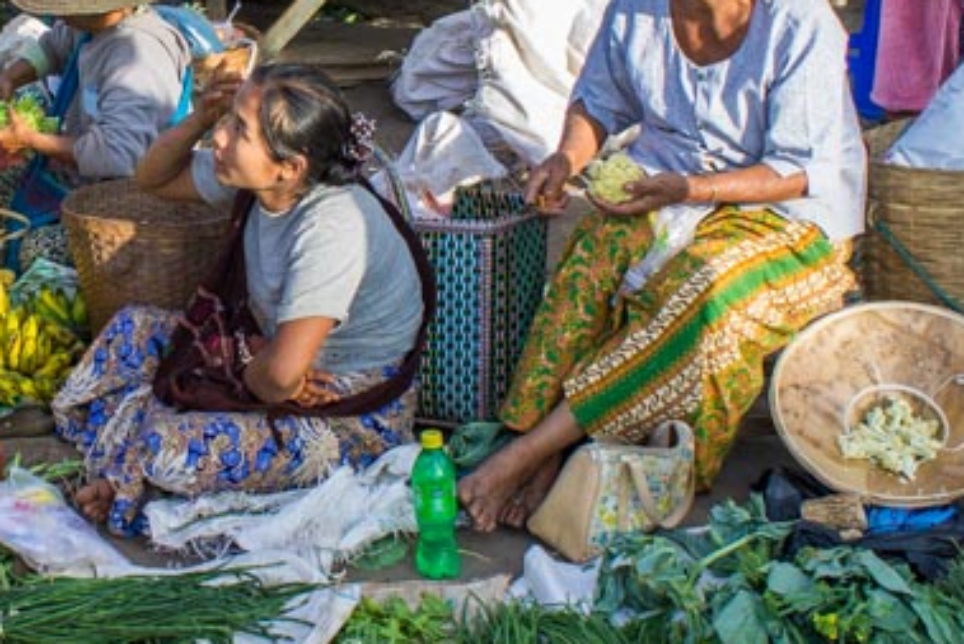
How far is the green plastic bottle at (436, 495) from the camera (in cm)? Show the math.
Edge pixels: (432, 429), (438, 580)
True size ≈ 31.0 cm
Size in pixels = sqrt((438 - 432)^2 + (580 - 429)^2) = 151 px
Focal length ≈ 1690 px
Distance = focal length * true size / size in pixels = 1690 * 31.0 / 151 = 347.0 cm
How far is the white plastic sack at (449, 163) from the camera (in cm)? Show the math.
Edge pixels: (400, 189), (482, 137)
True size ≈ 27.2 cm
Size in pixels = sqrt((482 - 400)^2 + (189 - 137)^2) = 97 px
Distance = focal length * true size / size in pixels = 1690 * 27.2 / 97 = 473.9 cm
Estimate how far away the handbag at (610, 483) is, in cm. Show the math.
Edge pixels: (526, 526), (694, 459)
True size ≈ 37.0 cm
Size in pixels = sqrt((694 - 526)^2 + (526 - 459)^2) = 181 px
Distance = focal length * true size / size in pixels = 1690 * 37.0 / 181 = 345.5 cm
